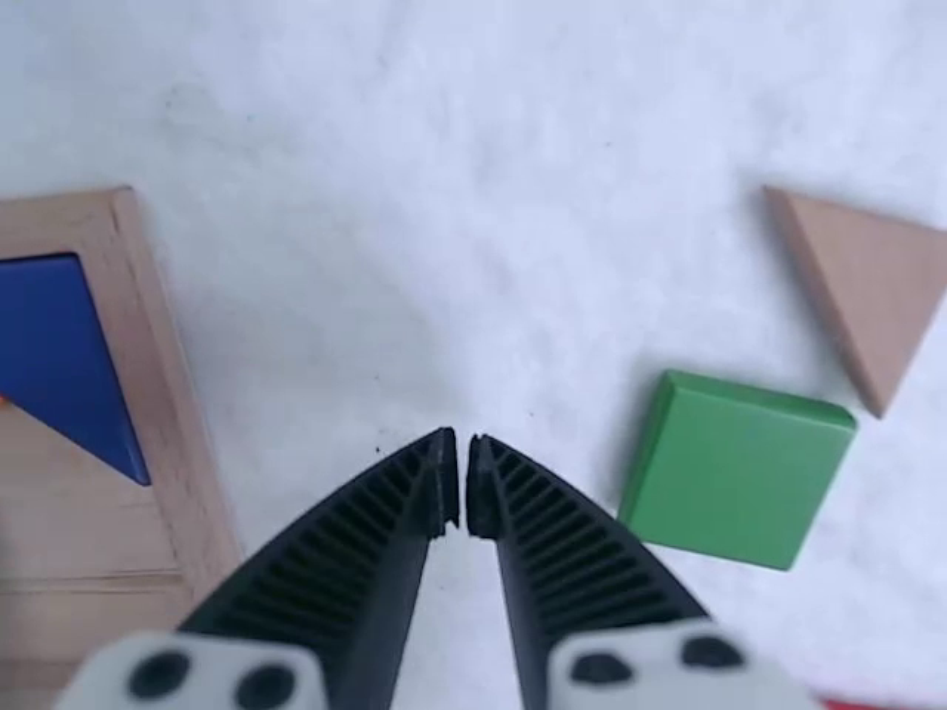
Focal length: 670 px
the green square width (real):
3.6 cm
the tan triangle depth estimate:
11.6 cm
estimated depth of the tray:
12.8 cm
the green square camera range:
12.7 cm
